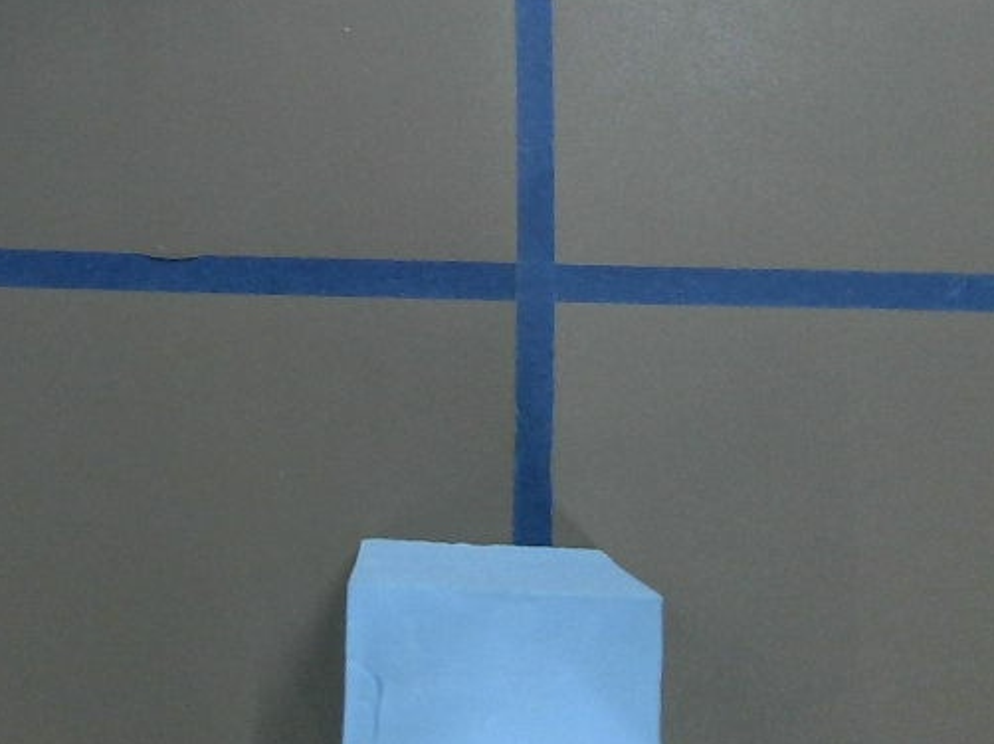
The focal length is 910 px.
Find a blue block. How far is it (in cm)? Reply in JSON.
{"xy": [494, 657], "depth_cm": 16.5}
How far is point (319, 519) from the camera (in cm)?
22.7
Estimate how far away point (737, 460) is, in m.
0.230
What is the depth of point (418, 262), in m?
0.236
